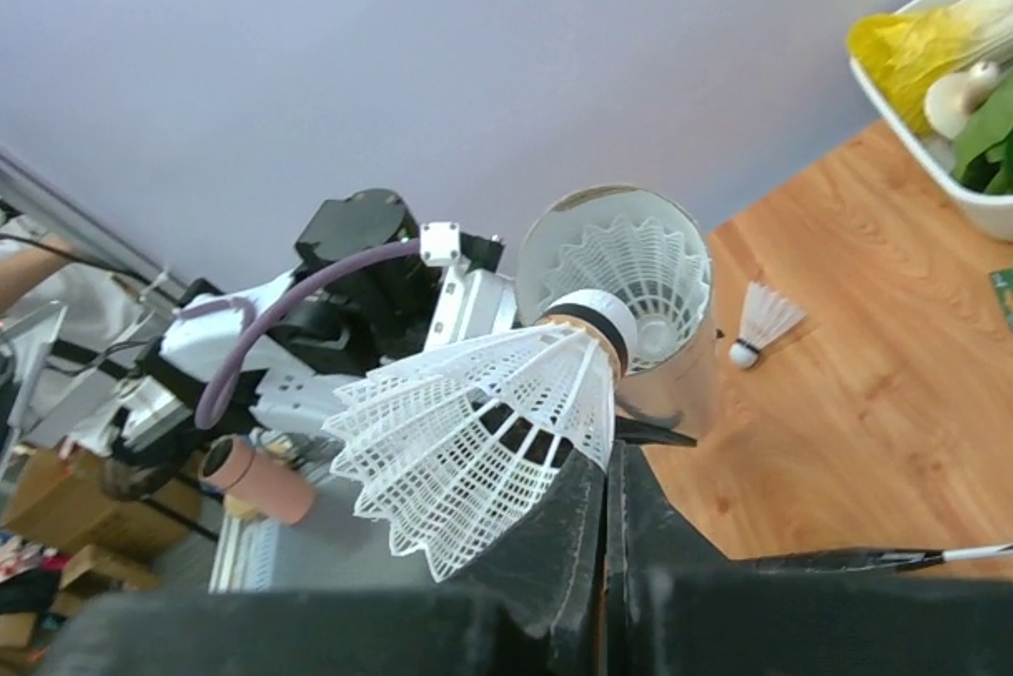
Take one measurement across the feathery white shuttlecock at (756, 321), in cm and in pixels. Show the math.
Physical span ≈ 6.9 cm
Endpoints: (731, 347), (781, 296)
Span in the image = sqrt((781 - 731)^2 + (347 - 296)^2) = 71 px
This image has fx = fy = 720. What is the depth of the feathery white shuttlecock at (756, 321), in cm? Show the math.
Distance from the camera = focal length * physical span / span in the image = 720 * 6.9 / 71 = 70.0 cm
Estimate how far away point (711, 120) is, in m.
0.831
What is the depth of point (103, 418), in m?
1.523
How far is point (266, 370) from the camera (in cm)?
61.8
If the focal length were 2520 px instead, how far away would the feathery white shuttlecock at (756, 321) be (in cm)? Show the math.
Distance from the camera = focal length * physical span / span in the image = 2520 * 6.9 / 71 = 244.9 cm
